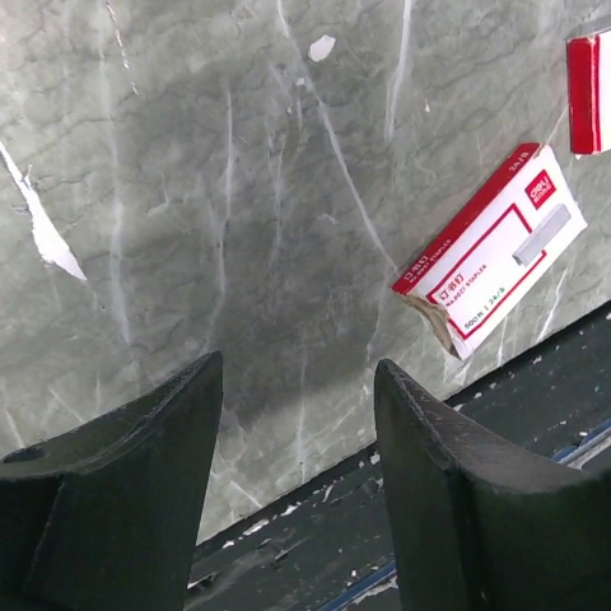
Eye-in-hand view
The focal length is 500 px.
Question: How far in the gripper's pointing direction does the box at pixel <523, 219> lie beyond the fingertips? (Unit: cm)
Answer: 4.9 centimeters

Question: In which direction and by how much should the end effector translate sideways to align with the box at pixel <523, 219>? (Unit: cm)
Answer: 7.5 centimeters to the right

